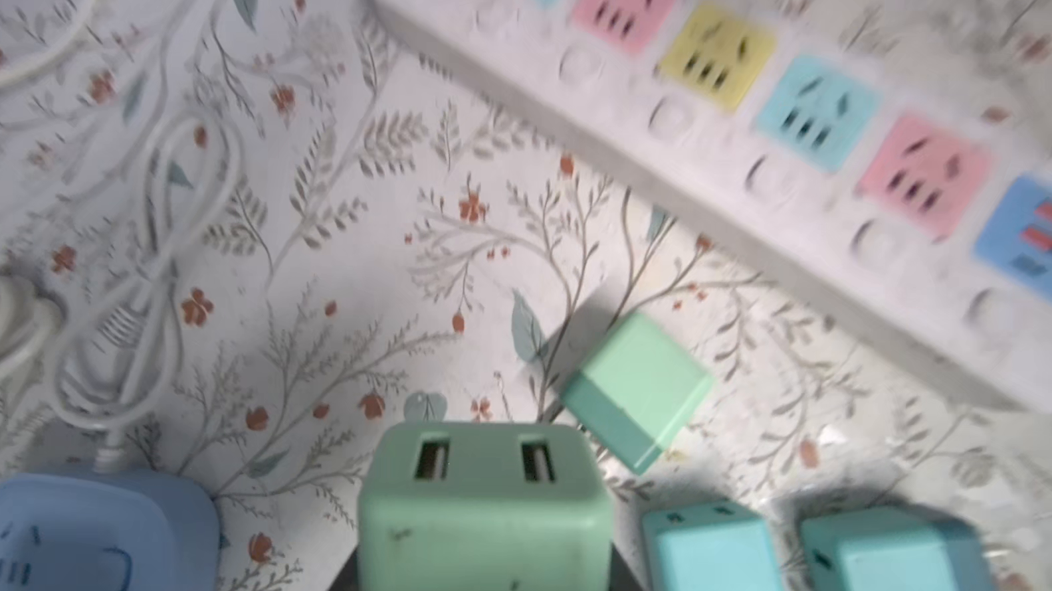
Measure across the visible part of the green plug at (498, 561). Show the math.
Actual span ≈ 3.9 cm
Opposite edges: (358, 561), (610, 561)
Span in the image = 610 - 358 = 252 px
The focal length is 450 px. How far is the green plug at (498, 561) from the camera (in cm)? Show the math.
Depth = focal length × actual span / span in the image = 450 × 3.9 / 252 = 7.0 cm
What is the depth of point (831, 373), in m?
0.184
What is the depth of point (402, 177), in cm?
21.7
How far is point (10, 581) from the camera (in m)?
0.181
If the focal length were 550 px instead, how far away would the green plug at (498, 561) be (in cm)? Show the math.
Depth = focal length × actual span / span in the image = 550 × 3.9 / 252 = 8.5 cm
